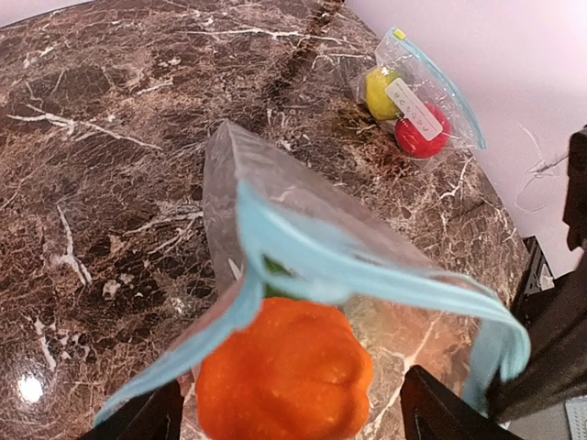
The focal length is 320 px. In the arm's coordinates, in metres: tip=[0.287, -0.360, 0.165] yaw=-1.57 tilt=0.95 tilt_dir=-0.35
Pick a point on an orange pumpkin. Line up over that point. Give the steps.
Orange pumpkin: at (290, 378)
Spot straight below the gripper: (285, 386)
Error right in the picture ≈ 0.002 m
Error up in the picture ≈ 0.003 m
Picture right, in the arm's axes = (cos(yaw), sin(yaw)) = (cos(-1.57), sin(-1.57)) = (0.001, -1.000)
Picture up, in the arm's axes = (-sin(yaw), cos(yaw)) = (1.000, 0.001)
Move = error right × picture right + error up × picture up = 0.002 × (0.001, -1.000) + 0.003 × (1.000, 0.001) = (0.003, -0.002) m
Target = tip + move = (0.287, -0.360) + (0.003, -0.002) = (0.290, -0.362) m
Length of the move = √(0.003² + (-0.002)²) = 0.004 m
Lined up to begin with (within 0.02 m)? 0.004 < 0.02, so yes
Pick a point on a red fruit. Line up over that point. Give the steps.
Red fruit: at (413, 142)
Spot straight below the gripper: (285, 386)
Error right in the picture ≈ 0.231 m
Error up in the picture ≈ 0.265 m
Picture right, in the arm's axes = (cos(yaw), sin(yaw)) = (cos(-1.57), sin(-1.57)) = (0.001, -1.000)
Picture up, in the arm's axes = (-sin(yaw), cos(yaw)) = (1.000, 0.001)
Move = error right × picture right + error up × picture up = 0.231 × (0.001, -1.000) + 0.265 × (1.000, 0.001) = (0.265, -0.231) m
Target = tip + move = (0.287, -0.360) + (0.265, -0.231) = (0.552, -0.591) m
Length of the move = √(0.265² + (-0.231)²) = 0.352 m
Lined up to begin with (within 0.02 m)? 0.352 ≥ 0.02, so no
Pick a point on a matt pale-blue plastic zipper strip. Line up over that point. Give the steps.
Matt pale-blue plastic zipper strip: at (404, 41)
Spot straight below the gripper: (285, 386)
Error right in the picture ≈ 0.176 m
Error up in the picture ≈ 0.355 m
Picture right, in the arm's axes = (cos(yaw), sin(yaw)) = (cos(-1.57), sin(-1.57)) = (0.001, -1.000)
Picture up, in the arm's axes = (-sin(yaw), cos(yaw)) = (1.000, 0.001)
Move = error right × picture right + error up × picture up = 0.176 × (0.001, -1.000) + 0.355 × (1.000, 0.001) = (0.355, -0.176) m
Target = tip + move = (0.287, -0.360) + (0.355, -0.176) = (0.642, -0.536) m
Length of the move = √(0.355² + (-0.176)²) = 0.396 m
Lined up to begin with (within 0.02 m)? 0.396 ≥ 0.02, so no
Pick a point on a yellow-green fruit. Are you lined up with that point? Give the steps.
Yellow-green fruit: at (382, 107)
Spot straight below the gripper: (285, 386)
Error right in the picture ≈ 0.183 m
Error up in the picture ≈ 0.303 m
Picture right, in the arm's axes = (cos(yaw), sin(yaw)) = (cos(-1.57), sin(-1.57)) = (0.001, -1.000)
Picture up, in the arm's axes = (-sin(yaw), cos(yaw)) = (1.000, 0.001)
Move = error right × picture right + error up × picture up = 0.183 × (0.001, -1.000) + 0.303 × (1.000, 0.001) = (0.303, -0.183) m
Target = tip + move = (0.287, -0.360) + (0.303, -0.183) = (0.590, -0.543) m
Length of the move = √(0.303² + (-0.183)²) = 0.354 m
Lined up (within 0.02 m)? 0.354 ≥ 0.02, so no
